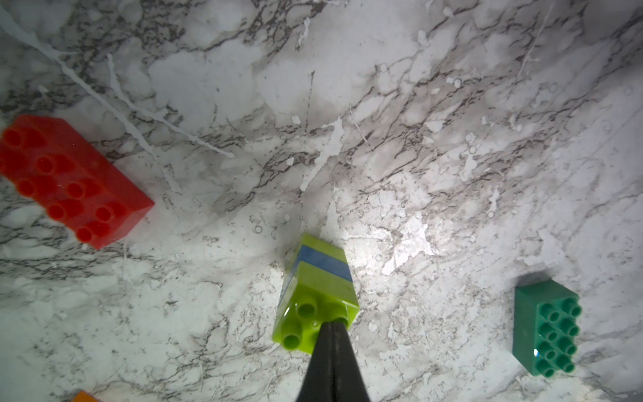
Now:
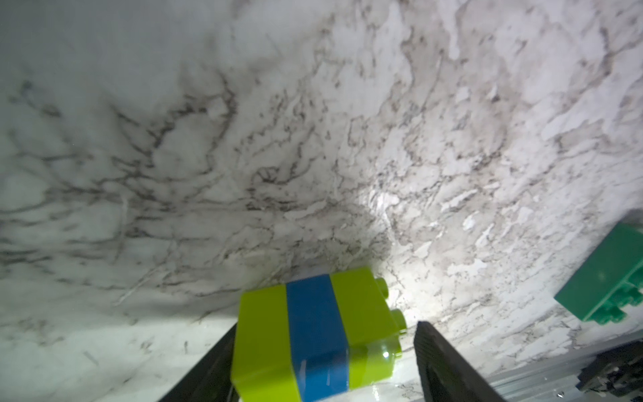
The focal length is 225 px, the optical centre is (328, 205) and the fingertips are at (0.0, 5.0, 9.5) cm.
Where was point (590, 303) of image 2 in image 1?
[529, 357]
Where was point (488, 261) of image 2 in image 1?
[410, 344]
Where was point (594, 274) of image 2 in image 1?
[521, 331]
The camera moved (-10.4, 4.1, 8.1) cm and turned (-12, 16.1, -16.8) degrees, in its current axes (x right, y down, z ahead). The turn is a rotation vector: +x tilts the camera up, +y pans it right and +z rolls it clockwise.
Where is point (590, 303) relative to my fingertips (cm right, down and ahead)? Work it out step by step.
Same point in image 1: (529, 357)
Lens distortion: small
Without the rotation = (529, 357) rotated by (12, -16.1, 16.8) degrees = (391, 310)
Disparity in x = 391 − 590 = -199 px
Pixels from centre = 391 − 328 = 63 px
Depth = (focal length × move right − pixels from centre × move ahead) ÷ disparity = (225 × (-10.4) − 63 × 8.1) ÷ (-199) = (-2340 − 510.3) ÷ (-199) = -2850.3 ÷ (-199) = 14.3 cm
Right of the camera ≈ 16.8 cm
Down from the camera ≈ 5.9 cm
Offset = (right, down, depth) − fingertips = (16.8, 5.9, 14.3) − (0.0, 5.0, 9.5) = (16.8, 0.9, 4.8) cm
Between the fingers? no
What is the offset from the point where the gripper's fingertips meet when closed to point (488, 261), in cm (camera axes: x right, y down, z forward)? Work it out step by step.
Same point in image 1: (410, 344)
Lens distortion: small
Without the rotation = (410, 344) rotated by (12, -16.1, 16.8) degrees = (309, 289)
Disparity in x = 309 − 488 = -179 px
Pixels from centre = 309 − 328 = -19 px
Depth = (focal length × move right − pixels from centre × move ahead) ÷ disparity = (225 × (-10.4) − (-19) × 8.1) ÷ (-179) = (-2340 − (-153.9)) ÷ (-179) = -2186.1 ÷ (-179) = 12.2 cm
Right of the camera = (x − centre x) × depth ÷ focal length = (488 − 328) × 12.2 ÷ 225 = 8.7 cm
Down from the camera = (y − centre y) × depth ÷ focal length = (261 − 205) × 12.2 ÷ 225 = 3.0 cm
Offset = (right, down, depth) − fingertips = (8.7, 3.0, 12.2) − (0.0, 5.0, 9.5) = (8.7, -2.0, 2.7) cm
Between the fingers? no
